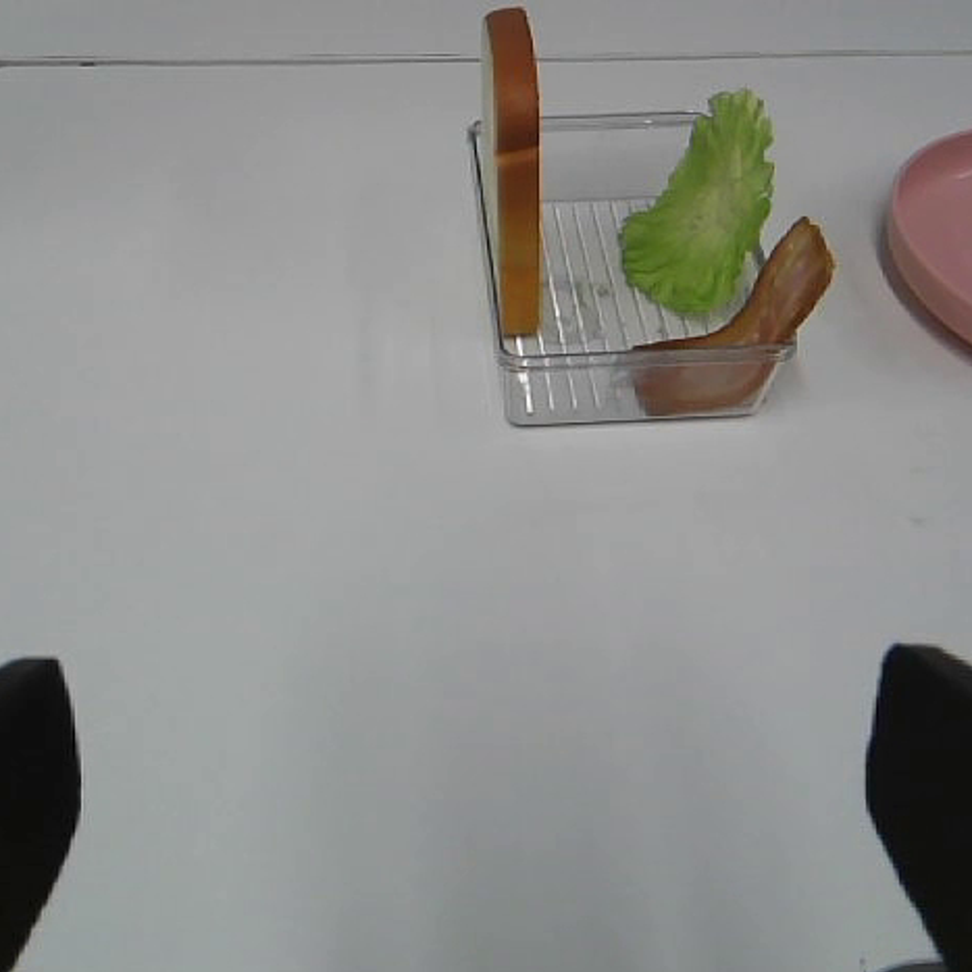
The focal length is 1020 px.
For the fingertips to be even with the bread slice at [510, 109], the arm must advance 37 centimeters.
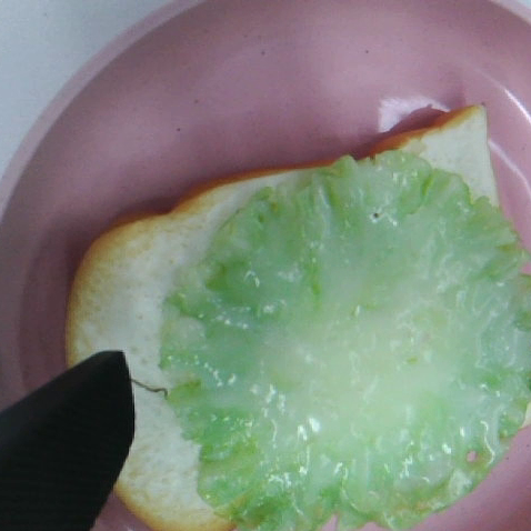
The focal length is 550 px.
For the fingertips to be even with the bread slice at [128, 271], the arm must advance 3 centimeters.
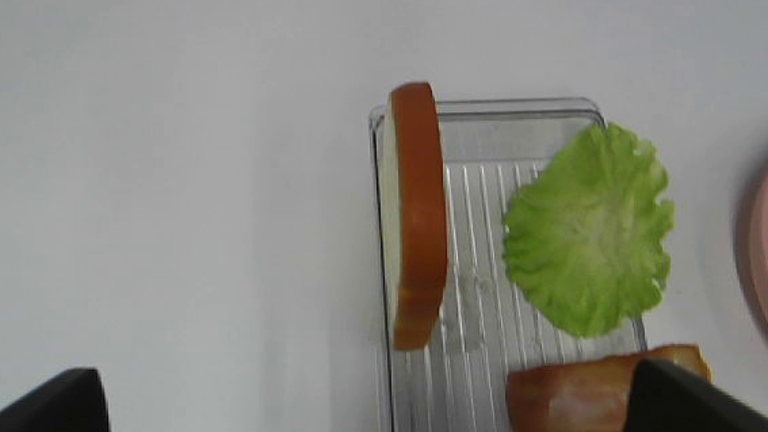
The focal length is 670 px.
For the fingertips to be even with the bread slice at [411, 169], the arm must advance 17 centimeters.
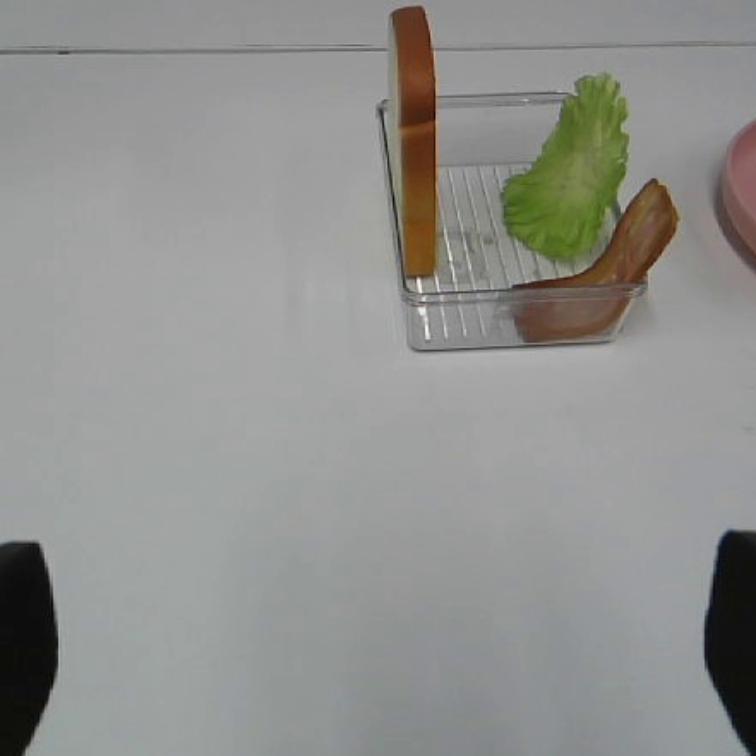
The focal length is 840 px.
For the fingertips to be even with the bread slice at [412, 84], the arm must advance 37 centimeters.
